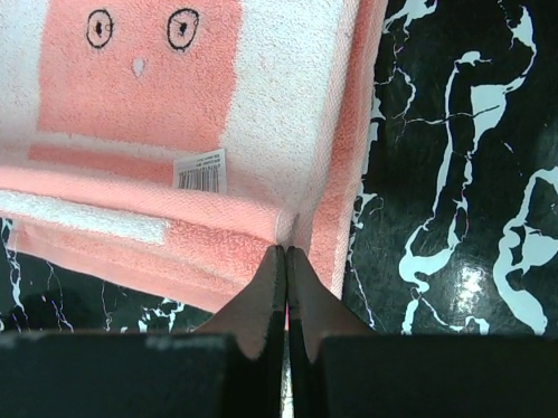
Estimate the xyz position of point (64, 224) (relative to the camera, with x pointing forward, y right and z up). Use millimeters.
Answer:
(205, -100, -7)

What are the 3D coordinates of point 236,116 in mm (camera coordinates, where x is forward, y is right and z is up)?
(207, -20, 44)

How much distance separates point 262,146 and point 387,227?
68mm

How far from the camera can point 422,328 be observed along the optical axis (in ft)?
0.678

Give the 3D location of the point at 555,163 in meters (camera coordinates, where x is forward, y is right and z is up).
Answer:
(0.165, 0.107, 0.017)

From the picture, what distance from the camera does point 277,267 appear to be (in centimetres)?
12.2

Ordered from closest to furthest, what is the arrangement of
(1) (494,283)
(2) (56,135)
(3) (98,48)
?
1. (1) (494,283)
2. (3) (98,48)
3. (2) (56,135)

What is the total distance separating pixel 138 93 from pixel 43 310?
0.654 feet

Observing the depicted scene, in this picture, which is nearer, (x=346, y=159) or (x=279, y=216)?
(x=279, y=216)

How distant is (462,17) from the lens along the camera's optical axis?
16.5 cm

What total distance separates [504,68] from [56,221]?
205 mm

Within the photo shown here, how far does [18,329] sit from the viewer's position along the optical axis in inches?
13.94

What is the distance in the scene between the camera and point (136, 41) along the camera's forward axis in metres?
0.224

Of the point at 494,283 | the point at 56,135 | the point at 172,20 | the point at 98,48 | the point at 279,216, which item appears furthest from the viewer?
the point at 56,135

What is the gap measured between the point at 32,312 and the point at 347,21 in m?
0.311

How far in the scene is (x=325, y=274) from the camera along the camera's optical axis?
214mm

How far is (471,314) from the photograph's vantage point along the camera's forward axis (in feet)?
0.639

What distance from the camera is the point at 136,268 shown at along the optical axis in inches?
10.69

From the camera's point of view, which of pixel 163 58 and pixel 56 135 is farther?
pixel 56 135

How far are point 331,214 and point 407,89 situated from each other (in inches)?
2.55

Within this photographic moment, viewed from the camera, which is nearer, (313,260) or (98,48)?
(313,260)

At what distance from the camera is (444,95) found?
17.5 centimetres

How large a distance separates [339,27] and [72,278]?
0.806 ft
